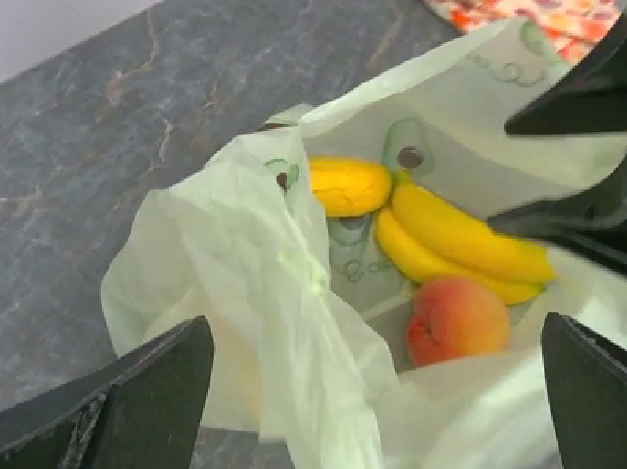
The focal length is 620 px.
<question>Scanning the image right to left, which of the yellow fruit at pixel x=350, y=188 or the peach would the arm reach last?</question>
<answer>the yellow fruit</answer>
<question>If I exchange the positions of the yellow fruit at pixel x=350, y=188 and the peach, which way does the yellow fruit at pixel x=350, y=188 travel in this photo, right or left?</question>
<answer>right</answer>
